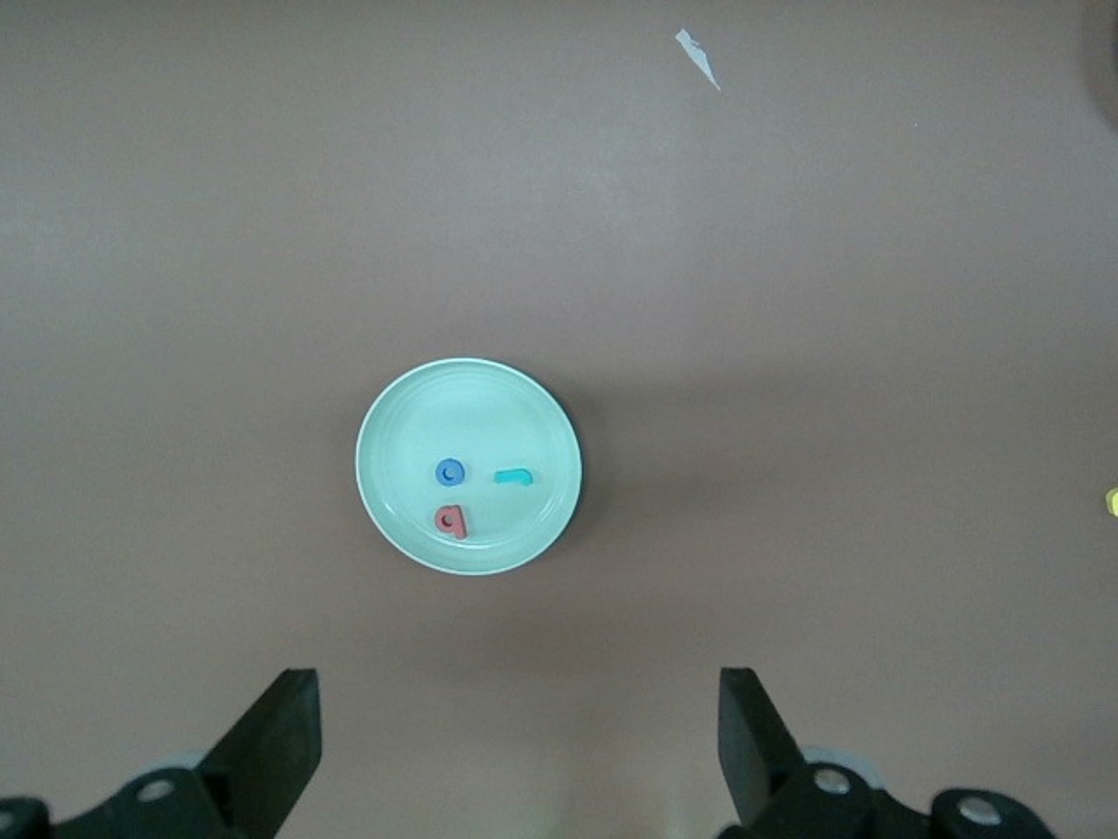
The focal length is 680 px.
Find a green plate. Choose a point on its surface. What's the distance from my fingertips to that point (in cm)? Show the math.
Where the fingertips would meet: at (522, 683), depth ≈ 16.4 cm
Green plate: at (467, 450), depth ≈ 60.9 cm
Ahead = object depth - fingertip depth = 60.9 - 16.4 = 44.5 cm
Right of the fingertips ≈ -7.7 cm
Down from the fingertips ≈ -4.2 cm
Straight-line distance = sqrt(ahead^2 + right^2 + down^2) = sqrt(44.5^2 + (-7.7)^2 + (-4.2)^2) = 45.4 cm
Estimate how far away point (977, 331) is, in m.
0.57
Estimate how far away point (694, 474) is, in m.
0.61
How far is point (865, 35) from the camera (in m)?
0.52
